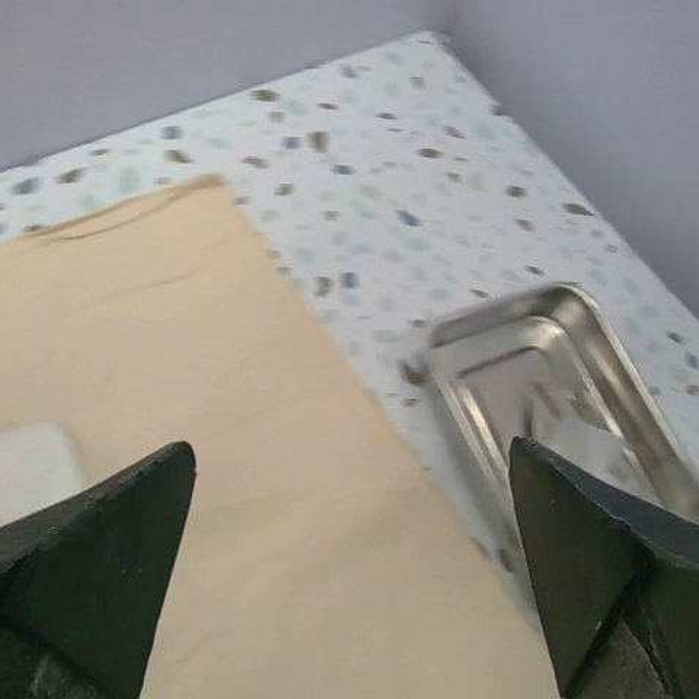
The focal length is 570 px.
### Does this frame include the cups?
no

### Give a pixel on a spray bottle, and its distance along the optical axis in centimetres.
no spray bottle in this image

